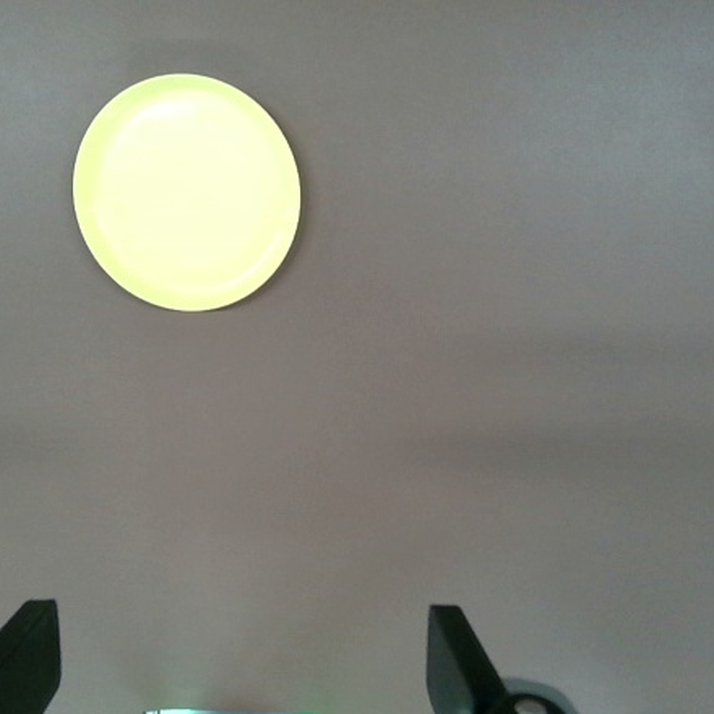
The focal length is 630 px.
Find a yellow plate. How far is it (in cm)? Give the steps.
Position in the image: (187, 193)
Opposite edges: (186, 75), (186, 310)
Size in the image = 310 - 75 = 235 px
Physical size ~ 18.7 cm
Depth = focal length * physical size / size in the image = 630 * 18.7 / 235 = 50.1 cm
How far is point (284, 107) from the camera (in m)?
0.504
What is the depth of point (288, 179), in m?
0.511
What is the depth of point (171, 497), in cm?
61.3
